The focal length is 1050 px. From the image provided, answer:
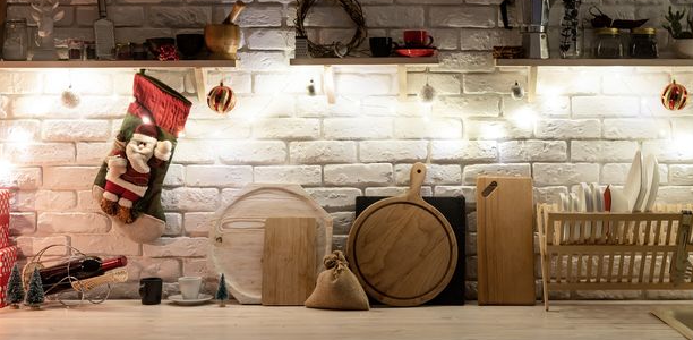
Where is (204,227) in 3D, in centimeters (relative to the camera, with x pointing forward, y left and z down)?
(372, 50, 20)

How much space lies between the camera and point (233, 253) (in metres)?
3.69

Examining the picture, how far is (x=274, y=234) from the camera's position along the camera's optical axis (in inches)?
144

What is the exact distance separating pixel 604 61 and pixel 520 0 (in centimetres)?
34

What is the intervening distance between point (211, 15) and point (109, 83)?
43 centimetres

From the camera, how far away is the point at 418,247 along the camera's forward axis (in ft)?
11.7

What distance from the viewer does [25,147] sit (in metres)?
3.73

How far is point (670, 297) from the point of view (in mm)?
3689

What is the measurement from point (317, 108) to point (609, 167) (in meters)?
1.05

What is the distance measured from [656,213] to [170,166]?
1.66m

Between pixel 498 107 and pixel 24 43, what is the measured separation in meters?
1.64

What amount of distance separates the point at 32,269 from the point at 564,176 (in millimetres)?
1871

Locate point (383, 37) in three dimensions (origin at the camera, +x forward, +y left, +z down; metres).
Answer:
(3.50, -0.12, -0.44)

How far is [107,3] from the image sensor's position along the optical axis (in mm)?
3696

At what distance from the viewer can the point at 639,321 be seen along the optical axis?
10.6 feet

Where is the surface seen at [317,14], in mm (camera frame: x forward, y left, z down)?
(3669, 100, -542)

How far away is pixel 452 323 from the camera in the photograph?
3238 millimetres

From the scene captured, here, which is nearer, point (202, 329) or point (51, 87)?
point (202, 329)

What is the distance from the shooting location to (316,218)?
3672 mm
